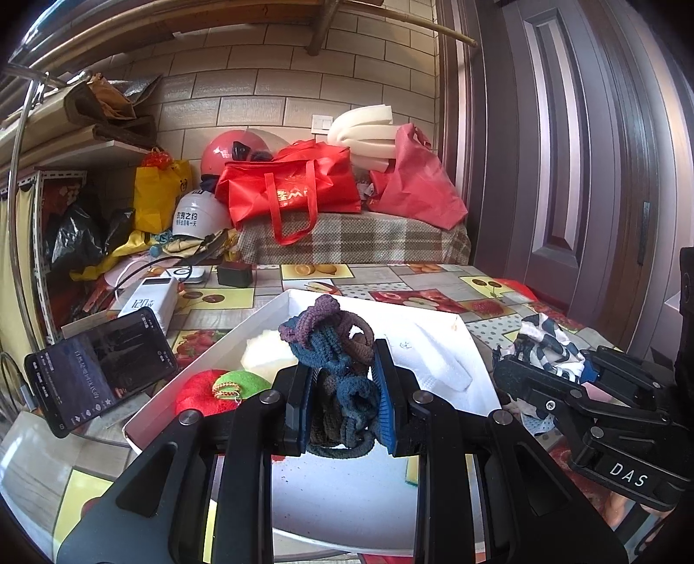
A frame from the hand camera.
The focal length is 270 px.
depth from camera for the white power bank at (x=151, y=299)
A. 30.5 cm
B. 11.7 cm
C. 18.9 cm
A
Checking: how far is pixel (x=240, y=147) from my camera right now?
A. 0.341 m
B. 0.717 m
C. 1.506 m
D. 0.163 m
B
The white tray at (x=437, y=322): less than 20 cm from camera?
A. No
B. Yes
A
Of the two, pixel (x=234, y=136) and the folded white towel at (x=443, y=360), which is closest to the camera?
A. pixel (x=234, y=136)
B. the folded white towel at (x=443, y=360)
B
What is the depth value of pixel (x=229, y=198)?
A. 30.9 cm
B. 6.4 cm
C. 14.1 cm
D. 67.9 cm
D
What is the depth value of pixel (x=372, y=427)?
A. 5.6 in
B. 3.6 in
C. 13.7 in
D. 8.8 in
B
